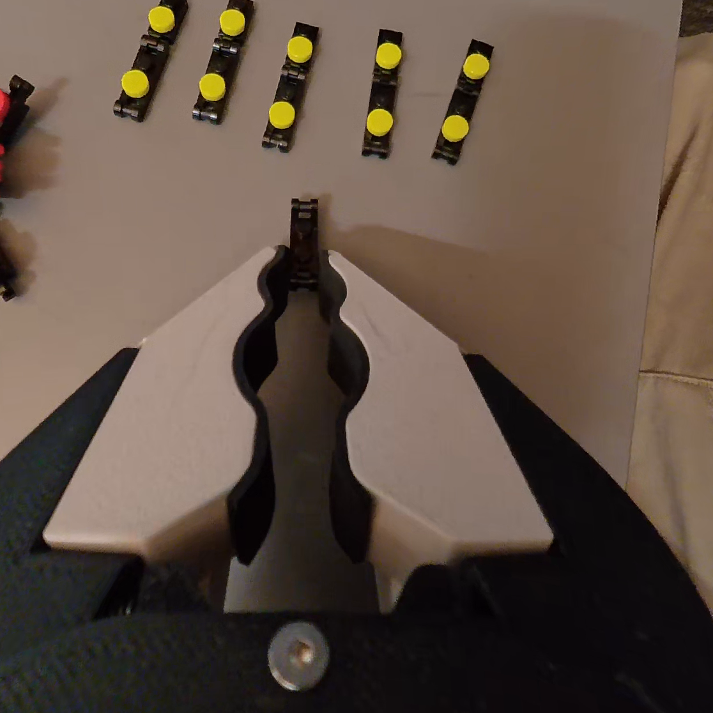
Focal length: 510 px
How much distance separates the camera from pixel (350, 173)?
Roughly 159 millimeters.
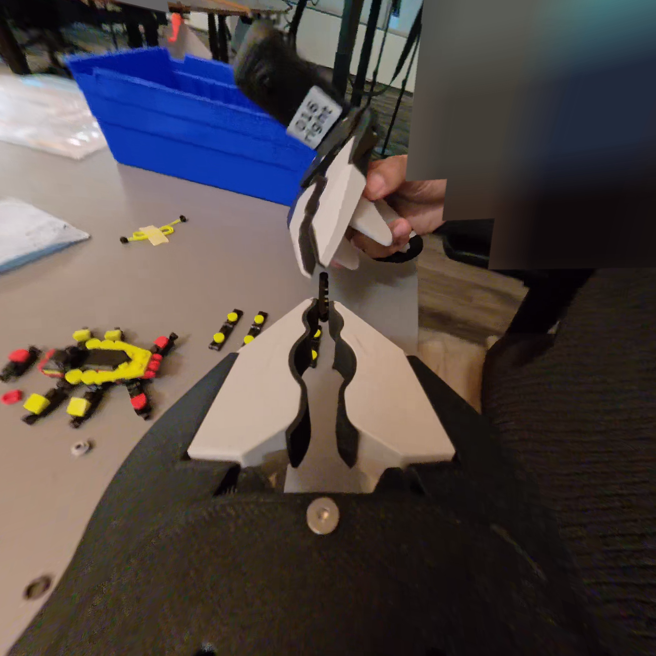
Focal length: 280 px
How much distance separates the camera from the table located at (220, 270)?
Roughly 281 millimeters.
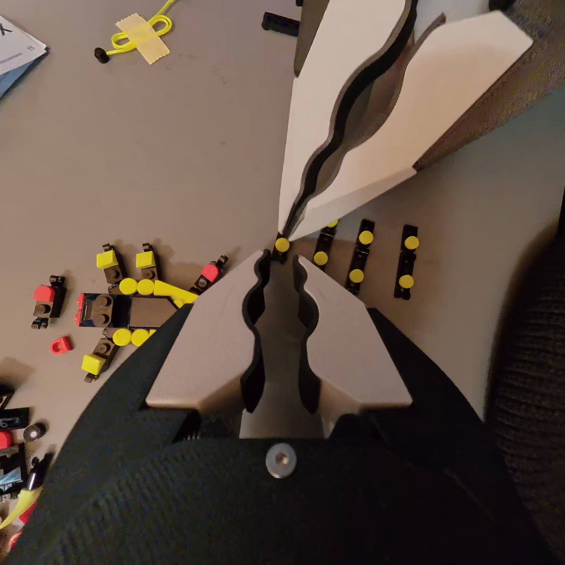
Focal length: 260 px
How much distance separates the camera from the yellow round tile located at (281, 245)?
Roughly 151 millimeters.
